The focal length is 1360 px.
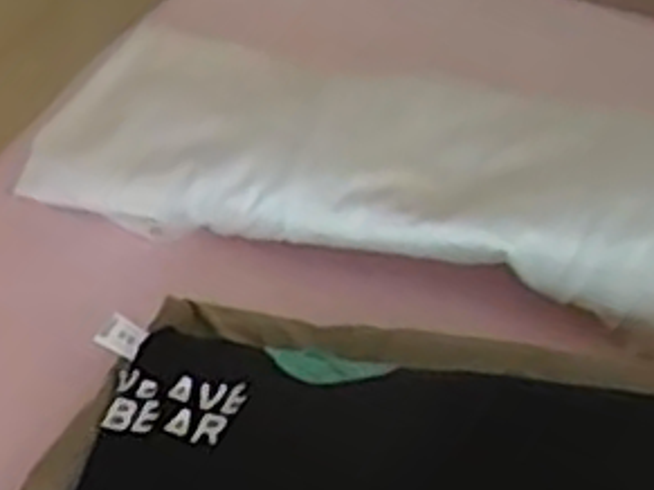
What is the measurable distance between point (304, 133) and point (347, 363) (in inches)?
5.52

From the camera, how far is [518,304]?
578 millimetres

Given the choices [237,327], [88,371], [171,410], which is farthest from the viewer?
[88,371]

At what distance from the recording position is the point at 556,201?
0.58 meters

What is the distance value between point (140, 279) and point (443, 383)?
16.4 cm

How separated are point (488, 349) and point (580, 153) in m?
0.13

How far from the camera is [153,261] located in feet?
1.99

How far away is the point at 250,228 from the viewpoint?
595 mm

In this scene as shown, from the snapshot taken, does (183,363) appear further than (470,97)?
No

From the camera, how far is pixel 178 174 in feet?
2.01

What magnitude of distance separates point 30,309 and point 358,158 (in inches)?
6.37

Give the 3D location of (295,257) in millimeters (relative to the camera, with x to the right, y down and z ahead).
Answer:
(-14, 5, 597)

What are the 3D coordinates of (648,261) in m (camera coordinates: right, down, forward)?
(0.131, 0.007, 0.561)

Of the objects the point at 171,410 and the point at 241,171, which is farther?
the point at 241,171

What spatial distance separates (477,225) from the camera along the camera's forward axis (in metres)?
0.57

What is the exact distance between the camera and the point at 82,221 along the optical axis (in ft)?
2.01

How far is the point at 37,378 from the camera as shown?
61.4cm

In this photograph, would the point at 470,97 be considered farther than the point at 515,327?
Yes

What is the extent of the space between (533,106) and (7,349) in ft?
0.87

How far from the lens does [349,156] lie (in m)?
0.60

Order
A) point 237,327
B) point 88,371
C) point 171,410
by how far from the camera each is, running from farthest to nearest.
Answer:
point 88,371 > point 237,327 > point 171,410

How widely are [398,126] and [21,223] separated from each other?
0.578 feet

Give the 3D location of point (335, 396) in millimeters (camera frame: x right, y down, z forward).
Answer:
(3, 56, 504)
